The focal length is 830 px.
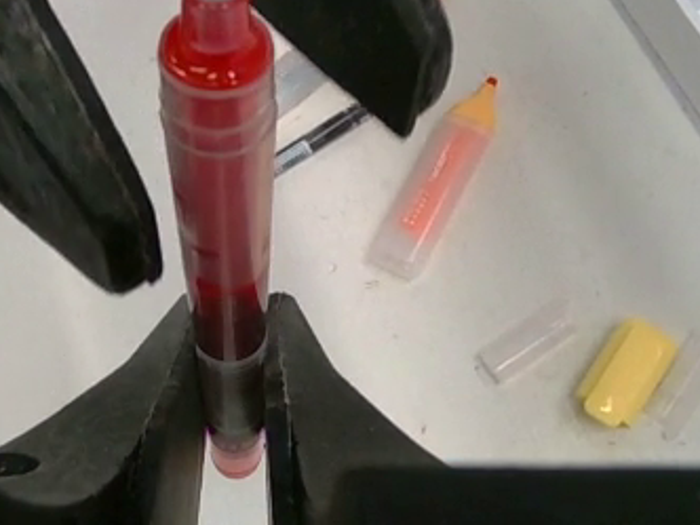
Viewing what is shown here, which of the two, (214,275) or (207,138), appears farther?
(214,275)

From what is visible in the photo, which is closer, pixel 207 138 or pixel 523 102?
pixel 207 138

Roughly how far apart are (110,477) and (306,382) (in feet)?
0.118

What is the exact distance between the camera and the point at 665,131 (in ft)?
1.233

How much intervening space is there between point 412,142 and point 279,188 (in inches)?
2.62

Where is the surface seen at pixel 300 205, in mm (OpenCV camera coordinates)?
(-24, -27, 390)

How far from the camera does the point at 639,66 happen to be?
1.268 ft

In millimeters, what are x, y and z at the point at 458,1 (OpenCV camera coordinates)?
(54, -130, 411)

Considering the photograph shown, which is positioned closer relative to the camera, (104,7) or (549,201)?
(549,201)

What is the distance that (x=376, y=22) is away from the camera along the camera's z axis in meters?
0.094

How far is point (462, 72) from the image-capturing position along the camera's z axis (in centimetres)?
39.8

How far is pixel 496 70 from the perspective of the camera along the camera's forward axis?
396 millimetres

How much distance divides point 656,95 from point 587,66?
33 mm

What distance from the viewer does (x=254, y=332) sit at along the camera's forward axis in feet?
0.351

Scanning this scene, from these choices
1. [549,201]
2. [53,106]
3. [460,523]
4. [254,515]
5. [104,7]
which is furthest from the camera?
[104,7]

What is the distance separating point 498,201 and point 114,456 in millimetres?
316

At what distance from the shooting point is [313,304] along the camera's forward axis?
373mm

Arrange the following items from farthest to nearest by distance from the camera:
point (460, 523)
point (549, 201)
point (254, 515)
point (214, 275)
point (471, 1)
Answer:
point (471, 1) → point (549, 201) → point (254, 515) → point (214, 275) → point (460, 523)

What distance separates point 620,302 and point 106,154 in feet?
1.035

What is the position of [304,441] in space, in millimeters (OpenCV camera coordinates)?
(-5, 18, 83)

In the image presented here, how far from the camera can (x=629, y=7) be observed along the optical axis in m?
0.389

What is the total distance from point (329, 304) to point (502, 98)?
4.99 inches

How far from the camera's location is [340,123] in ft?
1.293
